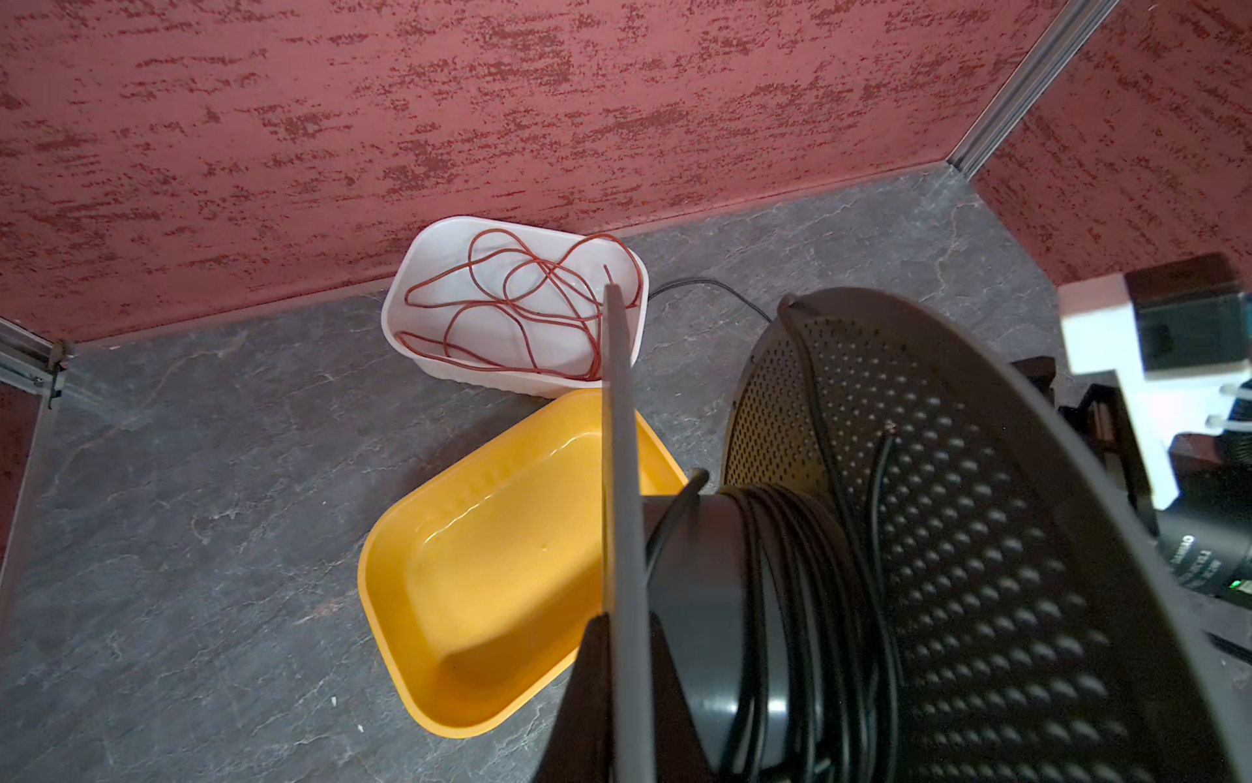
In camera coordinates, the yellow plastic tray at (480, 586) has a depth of 37.6 cm.
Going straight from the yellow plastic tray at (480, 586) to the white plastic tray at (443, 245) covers 31.7 cm.
